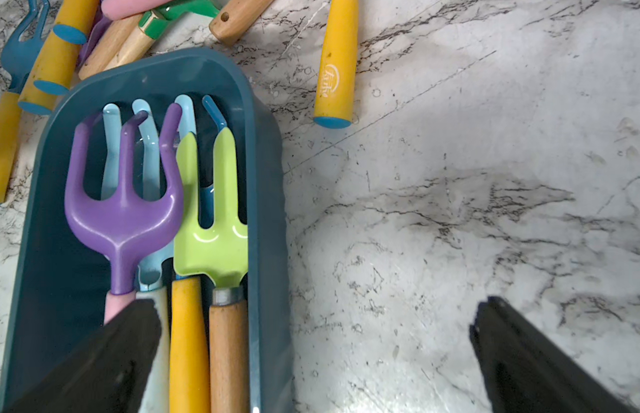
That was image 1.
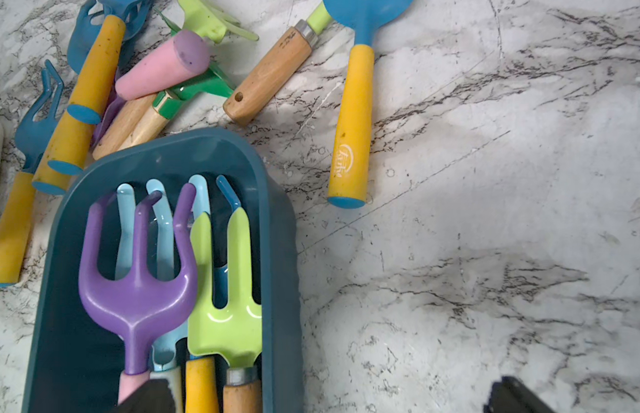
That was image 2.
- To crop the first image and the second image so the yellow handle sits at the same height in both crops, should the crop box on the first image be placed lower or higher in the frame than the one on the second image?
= higher
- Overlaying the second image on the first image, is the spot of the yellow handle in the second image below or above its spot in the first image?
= below
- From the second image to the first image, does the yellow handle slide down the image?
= no
